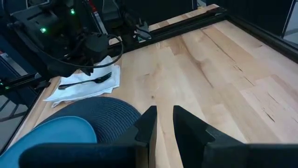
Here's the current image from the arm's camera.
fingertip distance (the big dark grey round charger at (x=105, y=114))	0.294 metres
